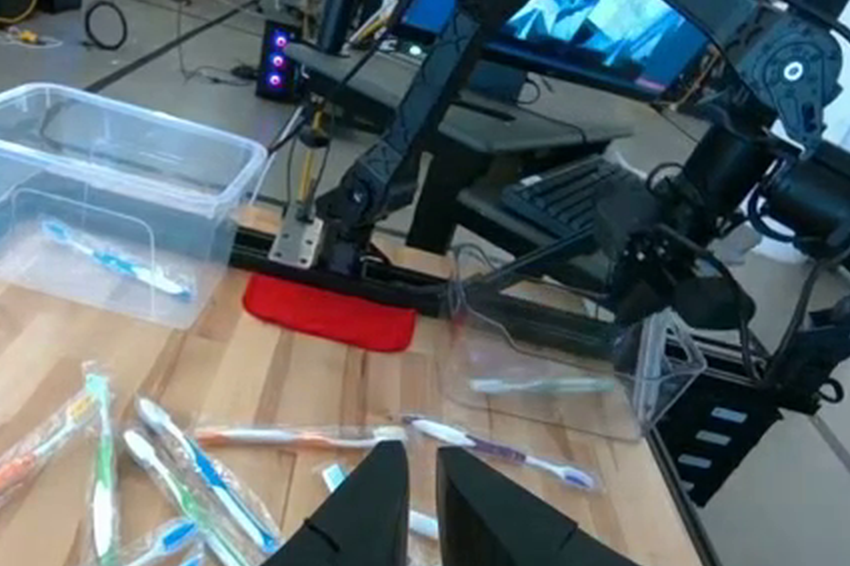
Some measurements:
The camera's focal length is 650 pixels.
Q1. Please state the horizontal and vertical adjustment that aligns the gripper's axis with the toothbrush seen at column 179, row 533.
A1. left by 136 mm; down by 205 mm

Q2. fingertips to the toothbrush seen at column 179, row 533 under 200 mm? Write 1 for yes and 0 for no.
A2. 0

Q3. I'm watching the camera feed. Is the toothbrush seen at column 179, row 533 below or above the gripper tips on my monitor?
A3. below

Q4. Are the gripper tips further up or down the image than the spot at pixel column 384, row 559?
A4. up

